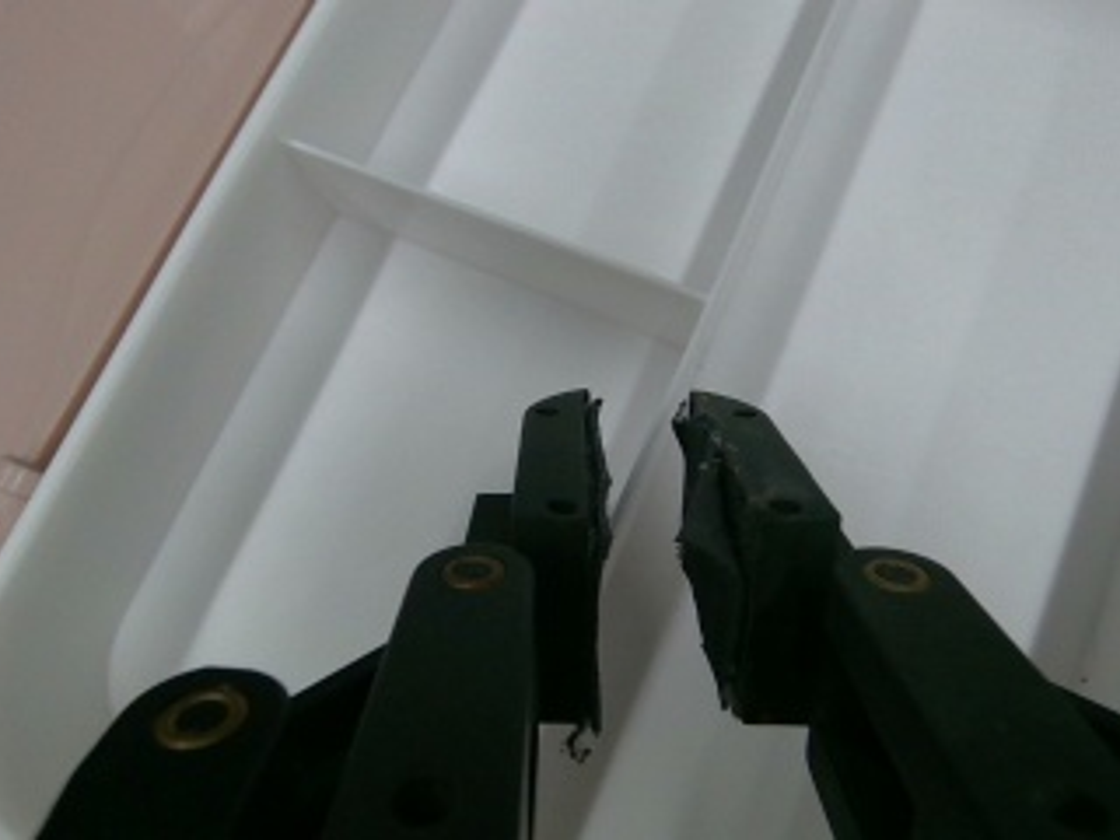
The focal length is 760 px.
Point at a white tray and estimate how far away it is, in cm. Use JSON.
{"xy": [925, 222], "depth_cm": 17.3}
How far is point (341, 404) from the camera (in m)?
0.17
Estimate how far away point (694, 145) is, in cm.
17.9
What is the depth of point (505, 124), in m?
0.18
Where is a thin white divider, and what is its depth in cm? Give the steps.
Pixel: (642, 302)
Endpoints: (295, 163), (695, 322)
Span in pixels = √((695 - 295)² + (322 - 163)²) = 430 px
Physical span ≈ 9.2 cm
Distance = focal length · physical span / span in pixels = 760 · 9.2 / 430 = 16.3 cm
